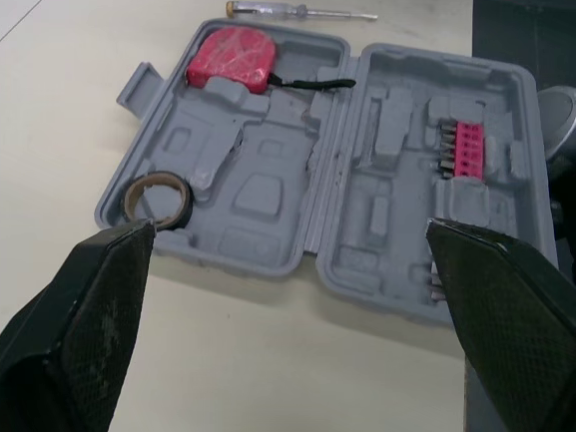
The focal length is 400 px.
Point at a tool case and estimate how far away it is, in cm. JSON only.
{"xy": [328, 175], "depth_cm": 23.1}
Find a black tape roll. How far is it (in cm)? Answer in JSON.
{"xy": [162, 178], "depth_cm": 24.1}
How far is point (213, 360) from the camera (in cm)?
19.7
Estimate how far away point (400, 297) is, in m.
0.20
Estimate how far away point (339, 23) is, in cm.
34.7
